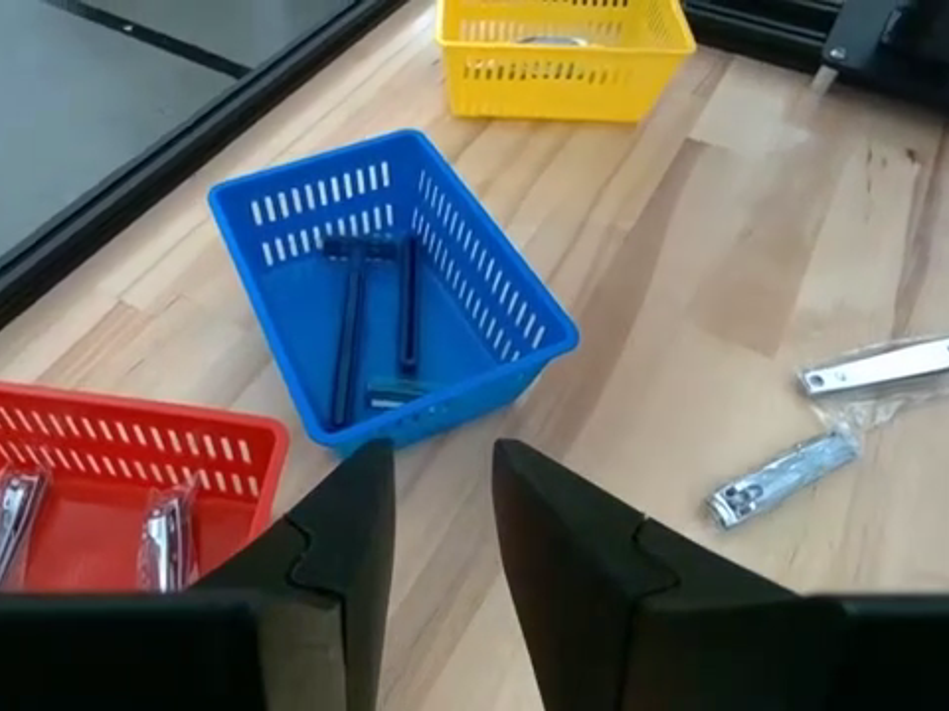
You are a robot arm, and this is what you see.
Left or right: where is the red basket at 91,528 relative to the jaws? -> The answer is left.
